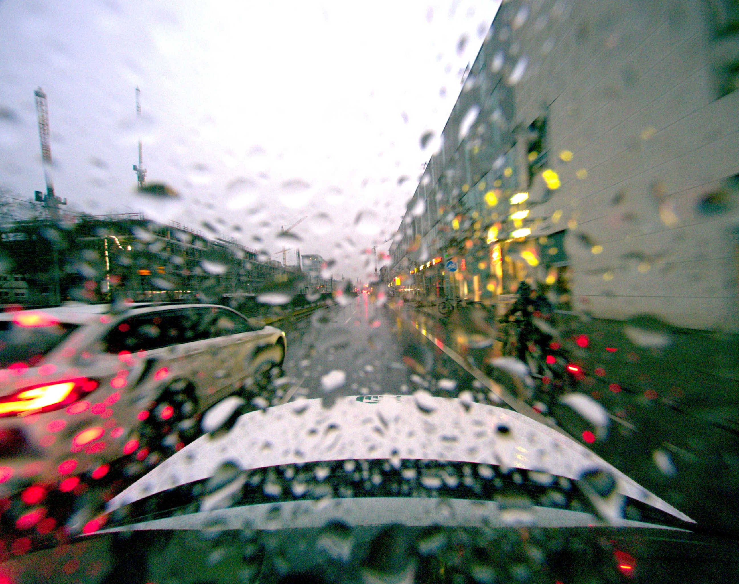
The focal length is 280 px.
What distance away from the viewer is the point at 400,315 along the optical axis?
42623 mm

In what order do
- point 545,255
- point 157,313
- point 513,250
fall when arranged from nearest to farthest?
point 157,313 → point 545,255 → point 513,250

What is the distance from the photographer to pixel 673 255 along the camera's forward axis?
7.49 meters

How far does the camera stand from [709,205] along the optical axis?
6653mm

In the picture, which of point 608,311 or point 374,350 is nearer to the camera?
point 374,350

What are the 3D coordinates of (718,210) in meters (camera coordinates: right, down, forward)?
(8.07, -1.86, 6.48)

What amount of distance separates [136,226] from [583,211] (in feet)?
67.7

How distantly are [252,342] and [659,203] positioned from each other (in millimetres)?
11027

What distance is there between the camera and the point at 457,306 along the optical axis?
13.9 m

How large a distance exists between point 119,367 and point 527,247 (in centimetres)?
1598

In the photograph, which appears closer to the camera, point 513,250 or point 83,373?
point 83,373

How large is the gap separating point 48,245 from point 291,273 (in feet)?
122

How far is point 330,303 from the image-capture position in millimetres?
31847

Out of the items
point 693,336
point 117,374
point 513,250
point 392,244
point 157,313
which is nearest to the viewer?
point 117,374

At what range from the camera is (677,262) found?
7426 millimetres

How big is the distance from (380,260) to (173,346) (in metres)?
40.1

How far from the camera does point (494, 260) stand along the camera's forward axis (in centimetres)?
882

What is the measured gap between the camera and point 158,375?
258 centimetres

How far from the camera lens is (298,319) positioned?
53.6 ft

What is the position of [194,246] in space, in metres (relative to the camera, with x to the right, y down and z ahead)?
(-50.16, -12.09, 77.11)

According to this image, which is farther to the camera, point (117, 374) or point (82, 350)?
point (117, 374)

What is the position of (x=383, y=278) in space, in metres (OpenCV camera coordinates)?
(1.42, -1.81, 42.63)

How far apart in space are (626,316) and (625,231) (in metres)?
2.71
